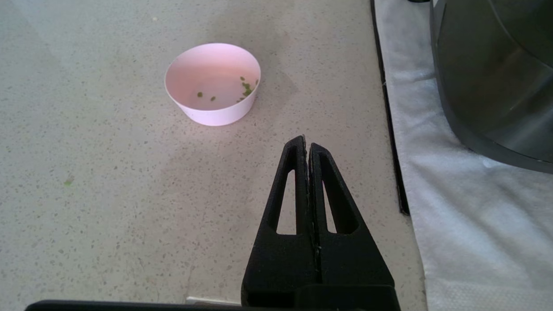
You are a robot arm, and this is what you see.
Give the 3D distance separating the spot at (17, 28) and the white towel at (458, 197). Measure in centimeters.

68.3 cm.

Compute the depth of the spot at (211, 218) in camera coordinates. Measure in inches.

12.2 in.

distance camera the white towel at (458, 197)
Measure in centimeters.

32.4 cm.

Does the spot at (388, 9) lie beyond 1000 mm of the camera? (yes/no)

No.

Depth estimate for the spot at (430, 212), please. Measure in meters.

0.315 m.

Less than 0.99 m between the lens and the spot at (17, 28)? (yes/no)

Yes.

